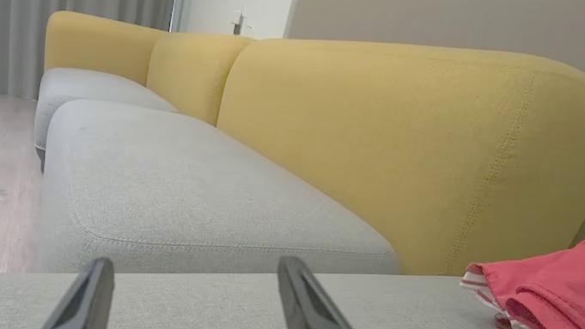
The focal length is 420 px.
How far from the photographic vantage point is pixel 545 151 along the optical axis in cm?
73.4

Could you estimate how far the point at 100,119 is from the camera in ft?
3.357

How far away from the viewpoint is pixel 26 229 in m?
1.063

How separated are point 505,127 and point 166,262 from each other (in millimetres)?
546

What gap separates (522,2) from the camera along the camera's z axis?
107.8cm

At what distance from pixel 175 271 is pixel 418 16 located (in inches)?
42.56

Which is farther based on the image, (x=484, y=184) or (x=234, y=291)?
(x=484, y=184)

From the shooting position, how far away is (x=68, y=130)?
94.9 cm

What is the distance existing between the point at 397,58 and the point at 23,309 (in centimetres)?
87.0

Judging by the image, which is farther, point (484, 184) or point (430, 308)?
point (484, 184)

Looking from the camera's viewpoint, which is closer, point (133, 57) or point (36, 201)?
point (36, 201)

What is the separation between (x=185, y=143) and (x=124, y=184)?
33.4 centimetres

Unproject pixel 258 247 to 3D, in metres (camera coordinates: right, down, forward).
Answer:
(-0.046, 0.114, 0.580)

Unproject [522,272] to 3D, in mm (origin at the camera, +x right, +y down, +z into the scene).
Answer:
(200, 97, 409)

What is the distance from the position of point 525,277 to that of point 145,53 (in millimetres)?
2537

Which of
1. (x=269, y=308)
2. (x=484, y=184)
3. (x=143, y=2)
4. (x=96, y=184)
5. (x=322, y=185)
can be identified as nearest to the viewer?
(x=269, y=308)

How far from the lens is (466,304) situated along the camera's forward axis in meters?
0.476

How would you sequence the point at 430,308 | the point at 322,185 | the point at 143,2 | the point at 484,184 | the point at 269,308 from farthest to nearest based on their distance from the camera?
the point at 143,2, the point at 322,185, the point at 484,184, the point at 430,308, the point at 269,308

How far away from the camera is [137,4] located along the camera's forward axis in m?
3.286

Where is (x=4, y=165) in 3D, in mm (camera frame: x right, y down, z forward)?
(-1139, -18, 1500)

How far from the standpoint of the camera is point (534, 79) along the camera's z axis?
737 millimetres

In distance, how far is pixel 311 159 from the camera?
1081mm

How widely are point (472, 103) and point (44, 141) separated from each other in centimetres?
141.5
